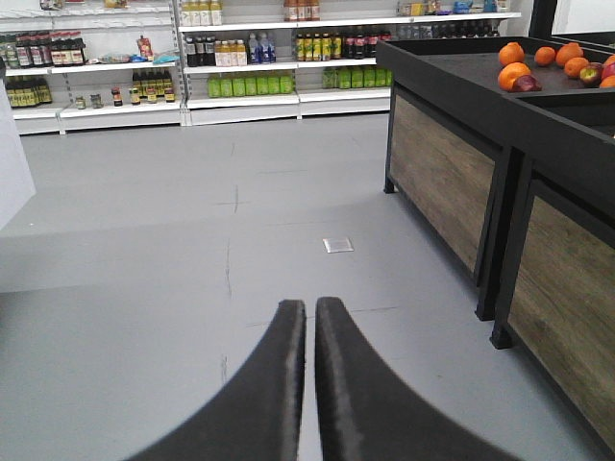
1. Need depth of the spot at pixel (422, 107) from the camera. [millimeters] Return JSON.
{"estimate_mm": 1918}
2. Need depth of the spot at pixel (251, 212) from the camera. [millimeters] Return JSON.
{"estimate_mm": 2394}
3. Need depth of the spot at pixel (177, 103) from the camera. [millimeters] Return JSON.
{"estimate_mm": 3888}
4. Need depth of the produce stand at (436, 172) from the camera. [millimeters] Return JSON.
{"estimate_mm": 1834}
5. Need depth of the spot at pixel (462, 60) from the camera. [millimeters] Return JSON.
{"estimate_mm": 2069}
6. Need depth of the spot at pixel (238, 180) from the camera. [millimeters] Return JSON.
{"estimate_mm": 2797}
